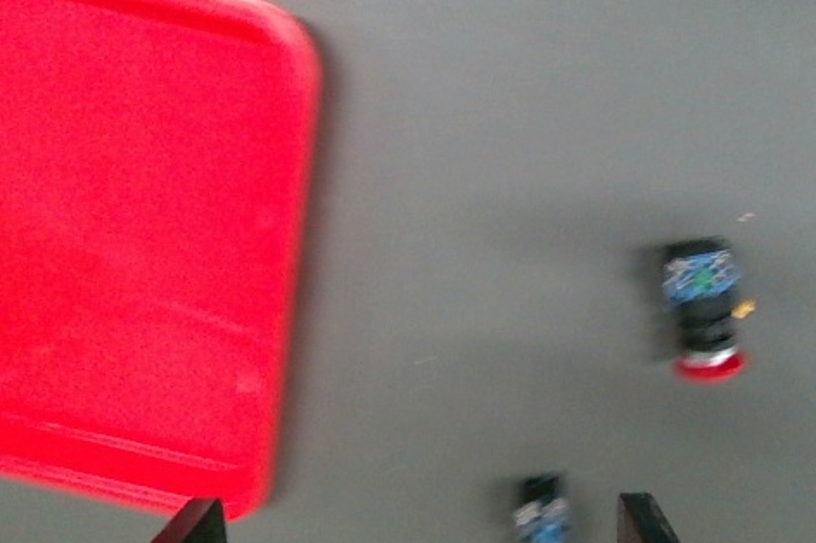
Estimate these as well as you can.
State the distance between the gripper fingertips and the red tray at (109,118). 33.6 cm.
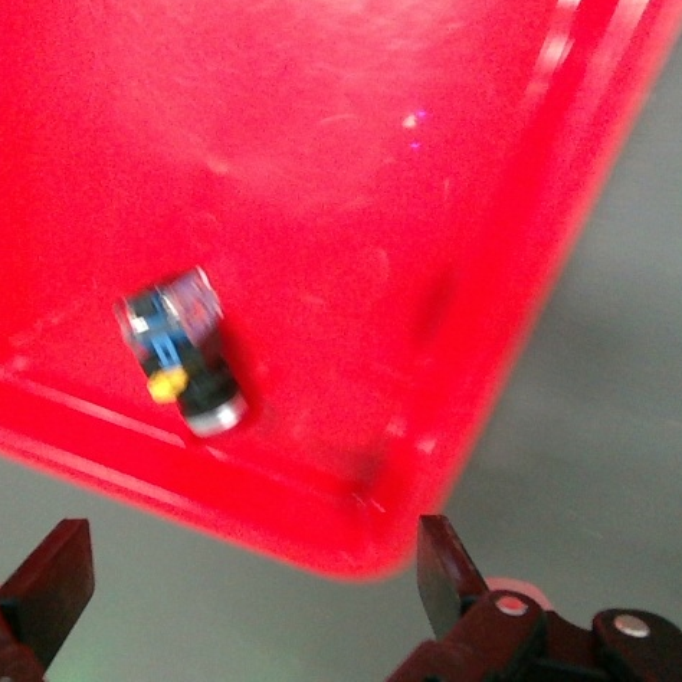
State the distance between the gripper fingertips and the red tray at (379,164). 14.7 cm.
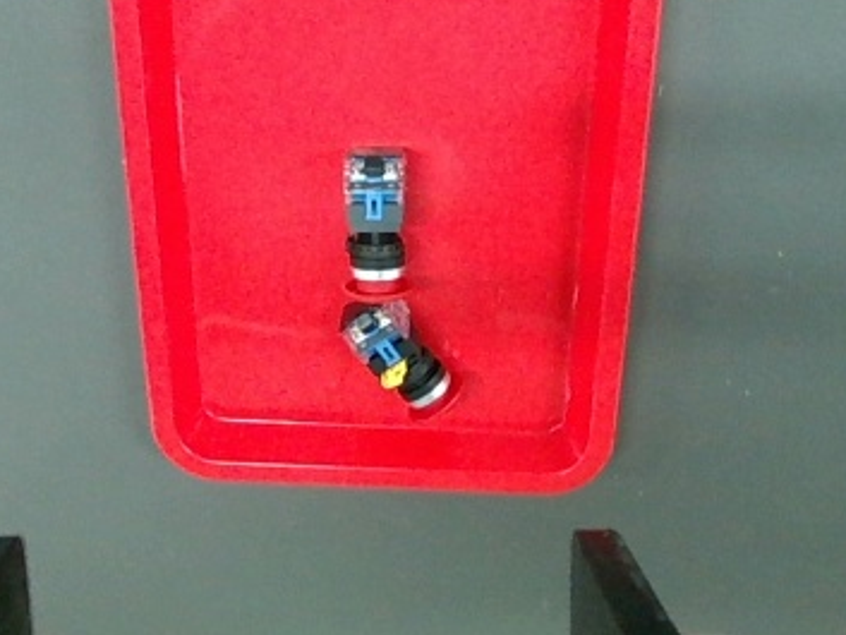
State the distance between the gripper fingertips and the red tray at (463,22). 35.8 cm.
